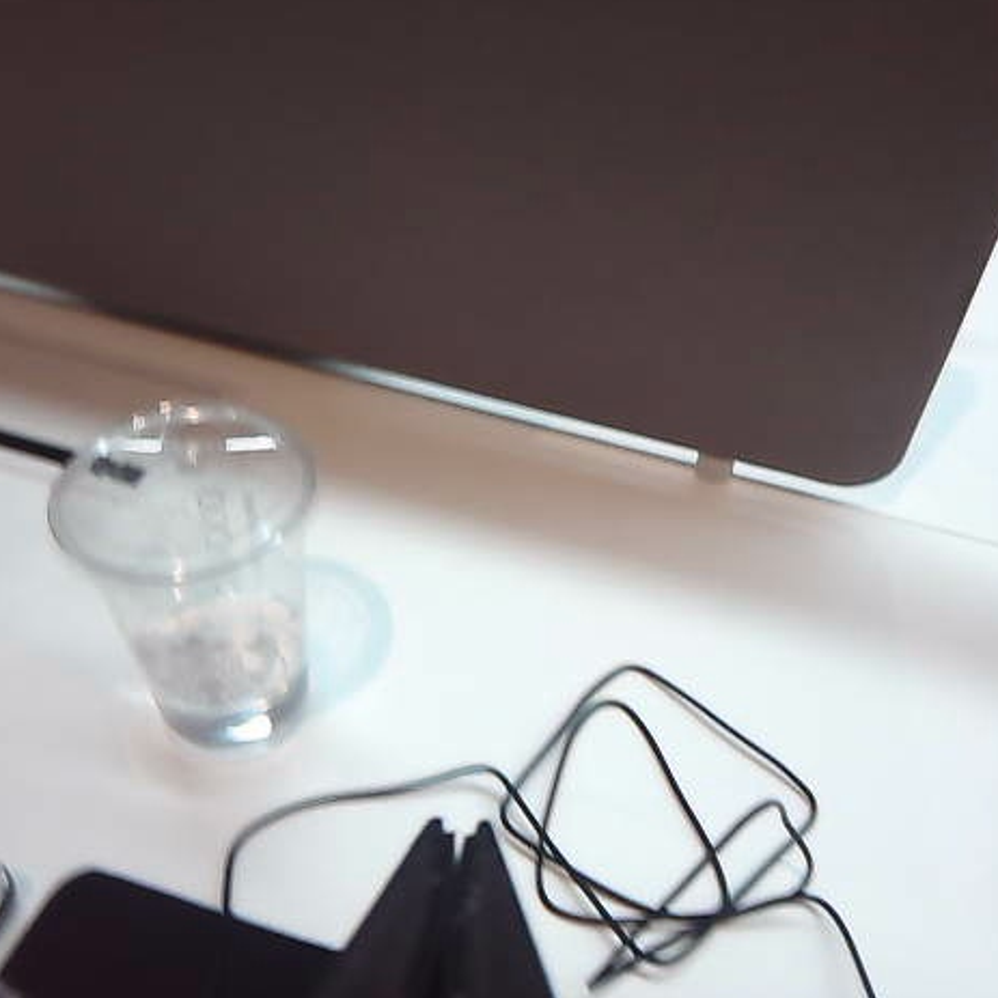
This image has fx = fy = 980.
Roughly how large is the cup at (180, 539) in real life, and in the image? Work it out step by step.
Physical size: about 14.6 cm
Opposite edges: (174, 728), (185, 403)
Size in pixels = sqrt((185 - 174)^2 + (728 - 403)^2) = 325 px
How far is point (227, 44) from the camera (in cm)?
49.1
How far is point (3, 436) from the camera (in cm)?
59.8
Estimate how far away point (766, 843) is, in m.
0.44
